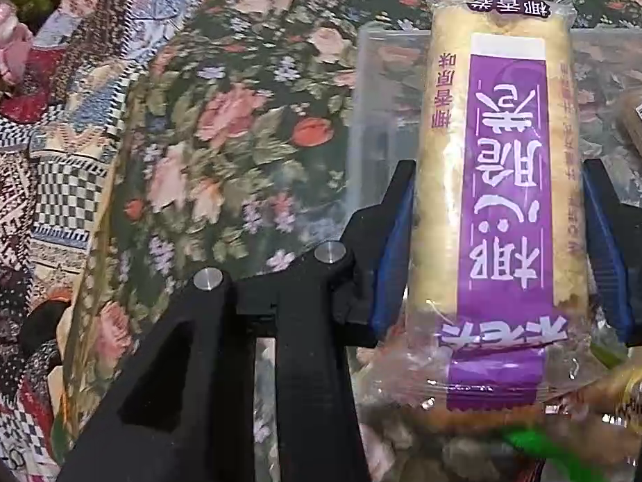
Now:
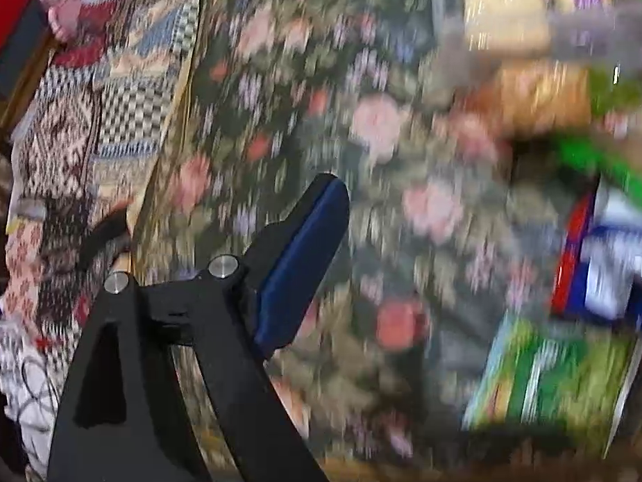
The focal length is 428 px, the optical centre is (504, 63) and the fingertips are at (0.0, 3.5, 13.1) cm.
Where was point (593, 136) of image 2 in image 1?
[545, 420]
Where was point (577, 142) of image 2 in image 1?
[524, 428]
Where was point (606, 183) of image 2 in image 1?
[556, 471]
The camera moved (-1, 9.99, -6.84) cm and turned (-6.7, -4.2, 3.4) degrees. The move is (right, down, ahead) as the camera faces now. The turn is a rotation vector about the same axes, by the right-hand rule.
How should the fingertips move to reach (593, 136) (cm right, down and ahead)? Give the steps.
Match in image 1: (545, 420)
Lens distortion: too large to triangulate
Estimated depth ~ 22.4 cm
Right of the camera ~ 4.8 cm
Down from the camera ~ 3.9 cm
Offset = (right, down, depth) - fingertips = (4.8, 3.9, 22.4) - (0.0, 3.5, 13.1) = (4.8, 0.4, 9.3) cm
Between the fingers? no
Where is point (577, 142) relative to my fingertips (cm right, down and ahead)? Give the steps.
Match in image 1: (524, 428)
Lens distortion: too large to triangulate
Estimated depth ~ 22.4 cm
Right of the camera ~ 3.9 cm
Down from the camera ~ 4.3 cm
Offset = (right, down, depth) - fingertips = (3.9, 4.3, 22.4) - (0.0, 3.5, 13.1) = (3.9, 0.8, 9.3) cm
Between the fingers? no
